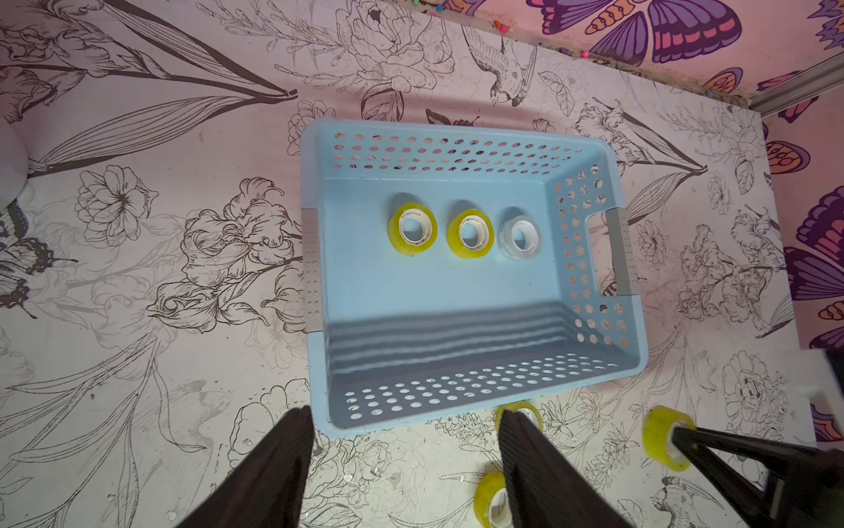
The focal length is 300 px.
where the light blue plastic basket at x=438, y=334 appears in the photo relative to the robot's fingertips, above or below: above
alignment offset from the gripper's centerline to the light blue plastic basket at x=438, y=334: 0.031 meters to the right, then 0.113 meters down
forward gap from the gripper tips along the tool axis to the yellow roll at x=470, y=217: 0.235 meters
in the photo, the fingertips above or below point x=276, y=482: above
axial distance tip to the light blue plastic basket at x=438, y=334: 0.175 meters
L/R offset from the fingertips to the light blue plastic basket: 0.031 meters to the right
